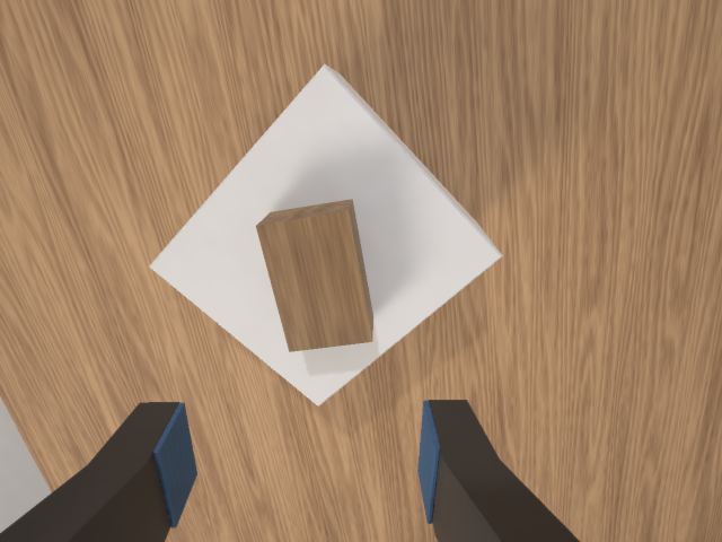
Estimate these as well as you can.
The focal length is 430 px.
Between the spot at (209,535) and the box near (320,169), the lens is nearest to the box near (320,169).
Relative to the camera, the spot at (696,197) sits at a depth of 20.6 centimetres.
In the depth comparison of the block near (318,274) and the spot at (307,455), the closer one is the block near (318,274).
